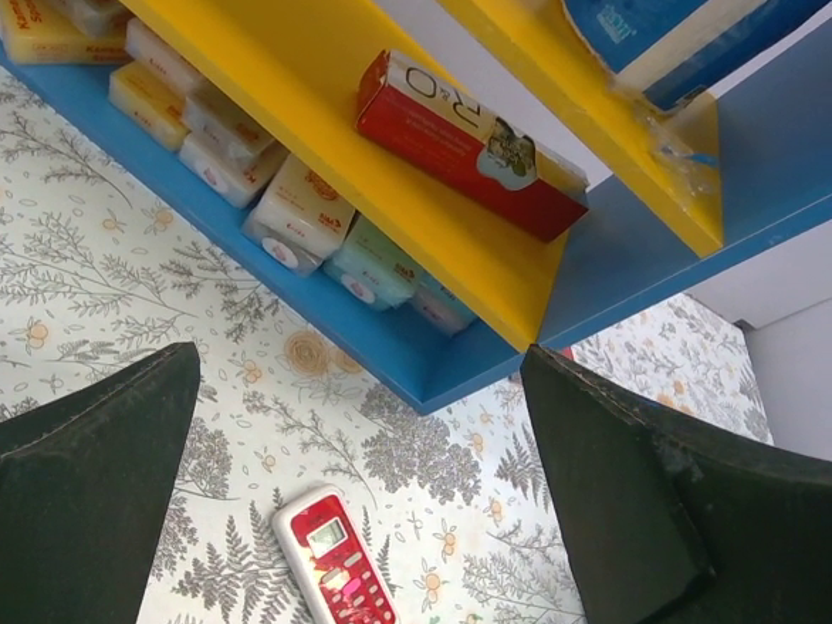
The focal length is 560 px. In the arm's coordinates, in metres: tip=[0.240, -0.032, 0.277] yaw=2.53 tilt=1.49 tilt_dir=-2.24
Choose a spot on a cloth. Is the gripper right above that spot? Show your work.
Cloth: at (361, 373)
Where the gripper would land: (132, 524)
Gap right in the picture ≈ 0.154 m
Gap up in the picture ≈ 0.139 m
Picture right, in the arm's axes = (cos(yaw), sin(yaw)) = (cos(2.53), sin(2.53)) = (-0.819, 0.574)
Picture up, in the arm's axes = (-sin(yaw), cos(yaw)) = (-0.574, -0.819)
Move = gap right × picture right + gap up × picture up = 0.154 × (-0.819, 0.574) + 0.139 × (-0.574, -0.819) = (-0.206, -0.025) m
Goal = tip + move = (0.240, -0.032) + (-0.206, -0.025) = (0.034, -0.057) m
Distance to move = √((-0.206)² + (-0.025)²) = 0.208 m
Lined up (within 0.02 m)? 0.208 ≥ 0.02, so no
